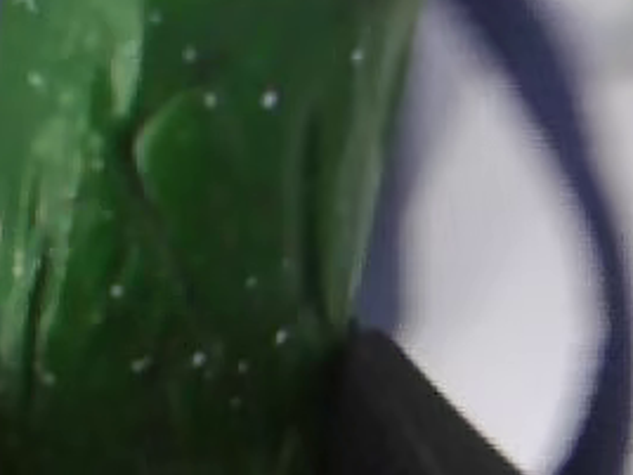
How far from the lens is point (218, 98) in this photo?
0.323 ft

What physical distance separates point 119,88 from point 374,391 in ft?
0.114

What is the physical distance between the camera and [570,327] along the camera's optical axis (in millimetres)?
320

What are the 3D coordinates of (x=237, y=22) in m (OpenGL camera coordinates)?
(-0.007, 0.018, -0.098)

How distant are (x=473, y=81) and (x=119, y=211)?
0.232m

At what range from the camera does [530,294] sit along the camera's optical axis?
0.323 m

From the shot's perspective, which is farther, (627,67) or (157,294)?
(627,67)

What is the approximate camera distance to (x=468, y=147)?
1.051 ft

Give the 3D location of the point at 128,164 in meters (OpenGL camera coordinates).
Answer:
(-0.016, 0.006, -0.098)

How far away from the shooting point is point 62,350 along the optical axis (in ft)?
0.329

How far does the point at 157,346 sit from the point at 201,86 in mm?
23

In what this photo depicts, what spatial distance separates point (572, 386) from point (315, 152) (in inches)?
9.17

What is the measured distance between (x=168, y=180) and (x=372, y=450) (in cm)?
2.8

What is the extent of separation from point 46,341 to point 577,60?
23.5cm

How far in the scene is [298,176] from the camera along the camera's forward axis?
104mm

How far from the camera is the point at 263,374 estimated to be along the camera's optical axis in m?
0.105

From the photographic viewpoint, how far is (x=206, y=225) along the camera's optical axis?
0.100 metres

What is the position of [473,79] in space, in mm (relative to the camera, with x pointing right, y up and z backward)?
(42, 43, -319)

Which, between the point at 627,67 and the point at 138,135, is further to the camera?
the point at 627,67

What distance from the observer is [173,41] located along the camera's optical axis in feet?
0.318
